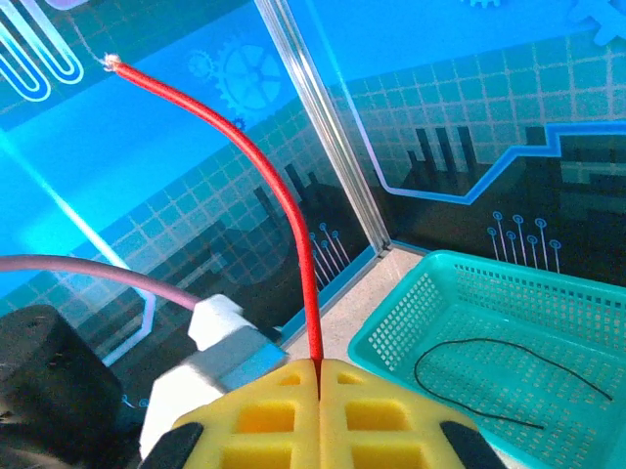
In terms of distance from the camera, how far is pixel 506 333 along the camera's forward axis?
61.3 cm

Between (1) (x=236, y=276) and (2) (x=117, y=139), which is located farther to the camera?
(1) (x=236, y=276)

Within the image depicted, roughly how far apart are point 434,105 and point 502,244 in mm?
283

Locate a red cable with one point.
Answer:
(285, 205)

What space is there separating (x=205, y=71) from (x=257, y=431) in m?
0.72

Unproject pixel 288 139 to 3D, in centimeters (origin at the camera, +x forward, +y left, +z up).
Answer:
(80.1, 5.5, 20.8)

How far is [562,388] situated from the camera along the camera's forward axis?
513mm

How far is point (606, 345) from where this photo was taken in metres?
0.52

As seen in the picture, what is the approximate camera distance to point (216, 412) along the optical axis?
0.07 meters

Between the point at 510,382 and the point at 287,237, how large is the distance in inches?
19.71

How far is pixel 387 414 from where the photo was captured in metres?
0.07

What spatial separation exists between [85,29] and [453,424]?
72.0 centimetres

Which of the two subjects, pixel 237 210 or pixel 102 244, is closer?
pixel 102 244

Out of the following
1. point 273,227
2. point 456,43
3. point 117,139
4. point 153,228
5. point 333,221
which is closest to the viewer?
point 456,43

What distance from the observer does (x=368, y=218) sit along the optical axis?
0.95 metres

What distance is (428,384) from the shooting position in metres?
0.60

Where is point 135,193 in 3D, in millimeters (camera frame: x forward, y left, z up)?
(660, 310, 77)

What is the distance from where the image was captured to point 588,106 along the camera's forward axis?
44.9 centimetres
